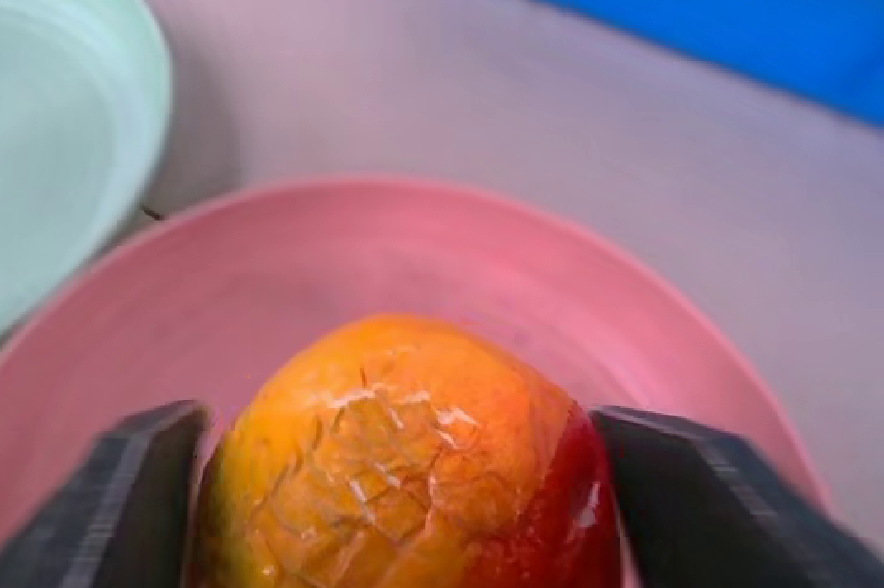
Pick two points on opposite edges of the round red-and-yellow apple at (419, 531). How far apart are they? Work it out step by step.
Physical size ≈ 5.7 cm
Opposite edges: (197, 531), (617, 531)
Size in pixels = 617 - 197 = 420 px
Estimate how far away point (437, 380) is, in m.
0.086
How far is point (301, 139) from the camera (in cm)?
21.7
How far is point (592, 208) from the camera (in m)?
0.212
